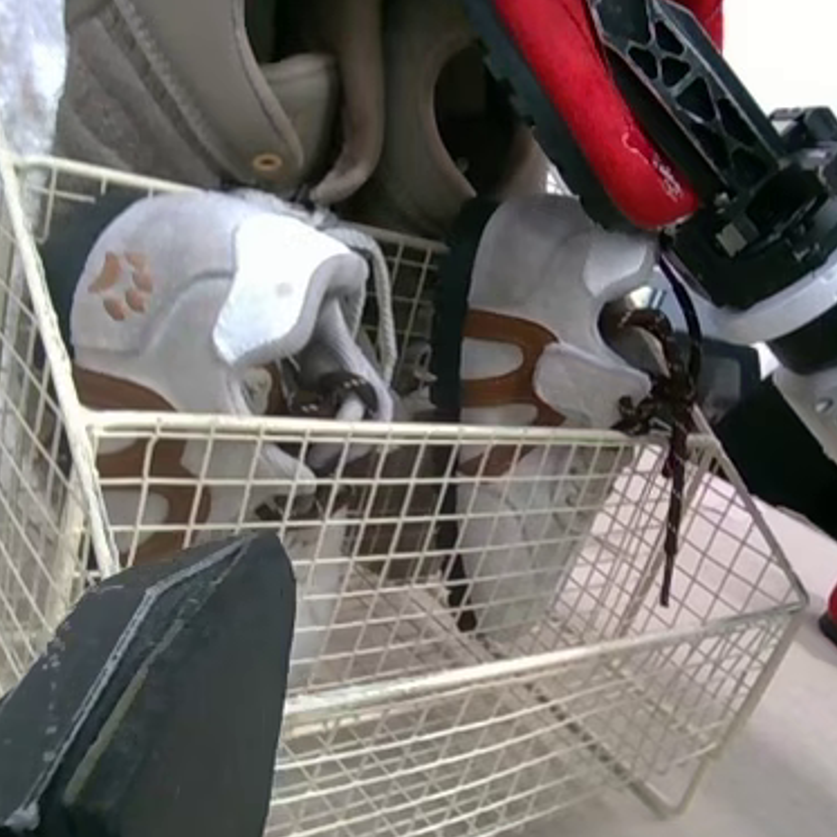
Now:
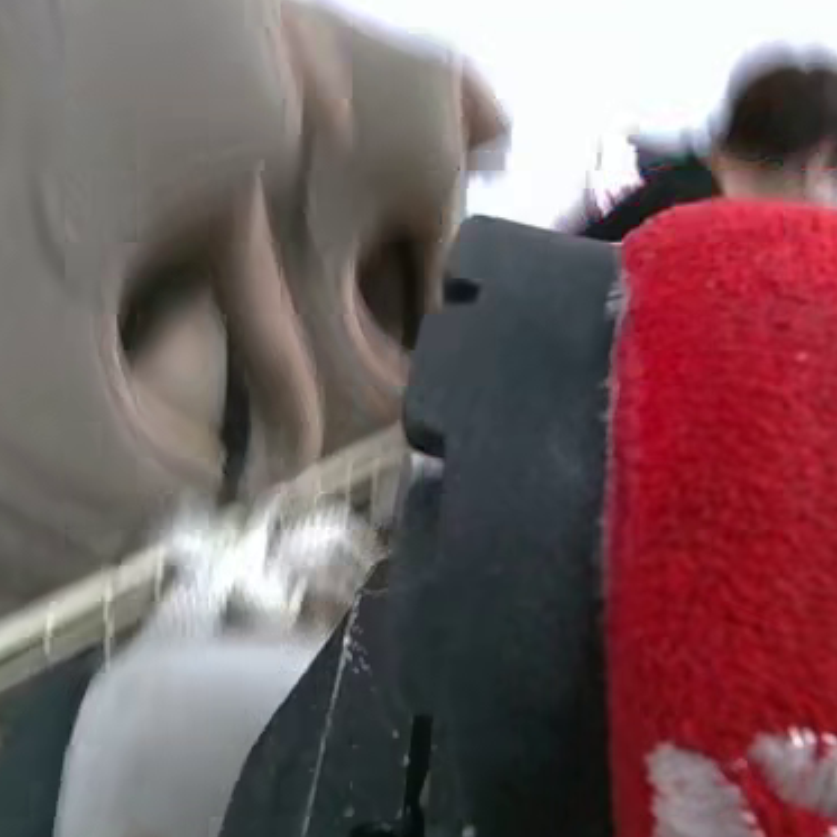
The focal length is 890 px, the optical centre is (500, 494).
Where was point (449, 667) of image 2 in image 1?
out of view
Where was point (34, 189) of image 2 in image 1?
out of view
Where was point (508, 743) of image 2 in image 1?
out of view
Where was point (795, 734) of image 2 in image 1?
out of view
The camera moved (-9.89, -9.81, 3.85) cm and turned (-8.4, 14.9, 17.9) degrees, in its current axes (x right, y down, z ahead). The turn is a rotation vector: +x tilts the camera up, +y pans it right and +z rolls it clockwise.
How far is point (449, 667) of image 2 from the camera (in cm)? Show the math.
Same point in image 1: out of view, so can't triangulate
Depth ≈ 5.7 cm
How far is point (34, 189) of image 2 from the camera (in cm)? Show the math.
Same point in image 1: out of view, so can't triangulate
Depth ≈ 12.1 cm
